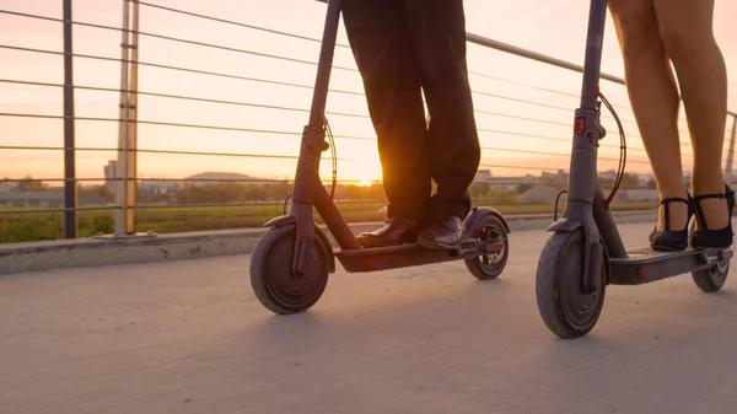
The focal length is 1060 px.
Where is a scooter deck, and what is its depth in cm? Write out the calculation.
Pixel: (408, 256)
Edge pixels: (339, 261), (501, 247)
Apparent size = √((501 - 339)² + (261 - 247)²) = 163 px
True size ≈ 40.1 cm
Depth = focal length × true size / apparent size = 1060 × 40.1 / 163 = 260.8 cm
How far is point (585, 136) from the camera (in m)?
2.268
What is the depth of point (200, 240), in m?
3.468
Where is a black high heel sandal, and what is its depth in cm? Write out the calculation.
Pixel: (710, 234)
Edge pixels: (706, 247), (725, 184)
Apparent size = √((725 - 706)² + (247 - 184)²) = 66 px
True size ≈ 16.1 cm
Depth = focal length × true size / apparent size = 1060 × 16.1 / 66 = 258.6 cm
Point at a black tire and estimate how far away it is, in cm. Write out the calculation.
Pixel: (566, 288)
Edge pixels: (558, 234), (574, 337)
Apparent size = √((574 - 558)² + (337 - 234)²) = 104 px
True size ≈ 21.5 cm
Depth = focal length × true size / apparent size = 1060 × 21.5 / 104 = 219.1 cm
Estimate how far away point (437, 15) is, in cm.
257.9
